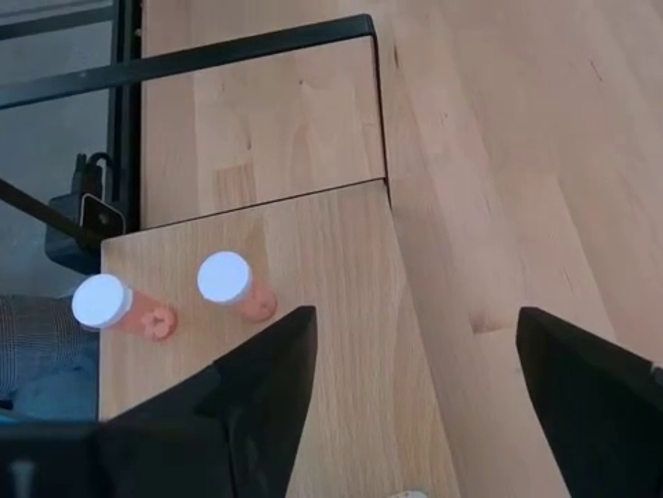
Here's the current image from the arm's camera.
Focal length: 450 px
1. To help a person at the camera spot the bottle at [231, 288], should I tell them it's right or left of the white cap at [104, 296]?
Right
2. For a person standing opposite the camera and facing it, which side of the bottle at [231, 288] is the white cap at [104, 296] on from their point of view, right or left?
Right
